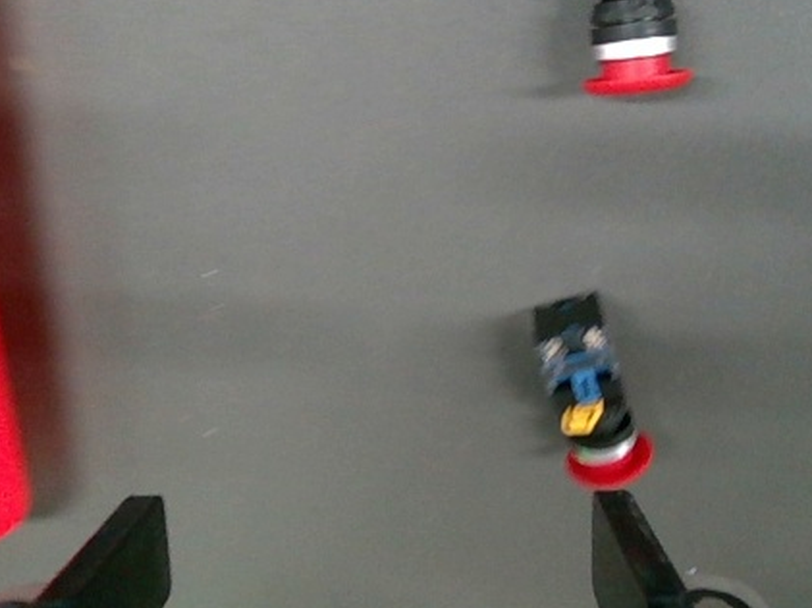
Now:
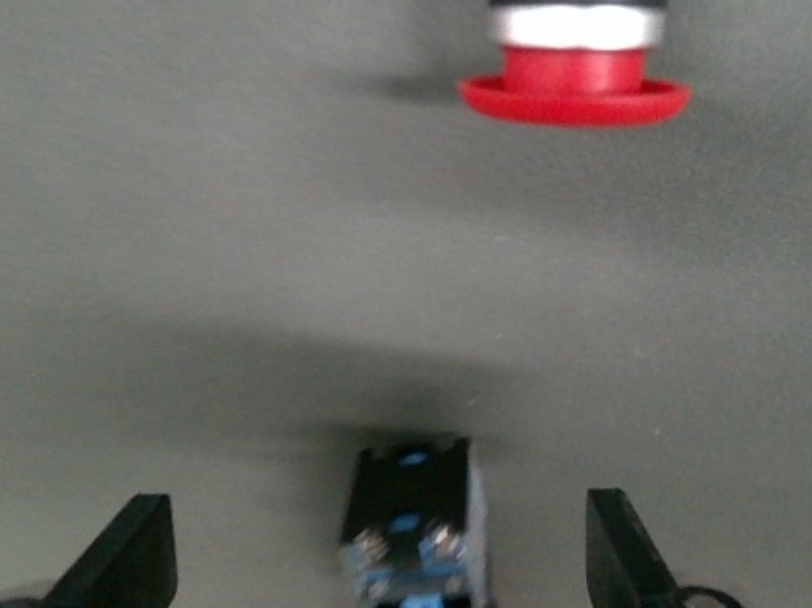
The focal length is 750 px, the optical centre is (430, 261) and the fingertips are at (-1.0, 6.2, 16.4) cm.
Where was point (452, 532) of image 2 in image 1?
[597, 329]
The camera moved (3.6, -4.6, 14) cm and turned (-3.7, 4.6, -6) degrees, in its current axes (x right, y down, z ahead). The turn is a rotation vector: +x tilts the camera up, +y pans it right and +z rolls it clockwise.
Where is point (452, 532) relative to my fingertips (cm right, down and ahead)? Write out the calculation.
In image 1: (597, 329)
Lens distortion: small
With the camera's turn undone = (597, 329) rotated by (3.7, -4.6, 6) degrees = (529, 293)
Disparity in y = 293 - 532 = -239 px
Pixels from centre = 293 - 261 = 32 px
Depth = (focal length × move down - pixels from centre × move ahead) / disparity = (750 × (-4.6) - 32 × 14) / (-239) = (-3450 - 448) / (-239) = -3898 / (-239) = 16.3 cm
Right of the camera = (x - centre x) × depth / focal length = (452 - 430) × 16.3 / 750 = 0.5 cm
Down from the camera = (y - centre y) × depth / focal length = (532 - 261) × 16.3 / 750 = 5.9 cm
Offset = (right, down, depth) - fingertips = (0.5, 5.9, 16.3) - (-1.0, 6.2, 16.4) = (1.5, -0.3, -0.1) cm
Between the fingers? yes
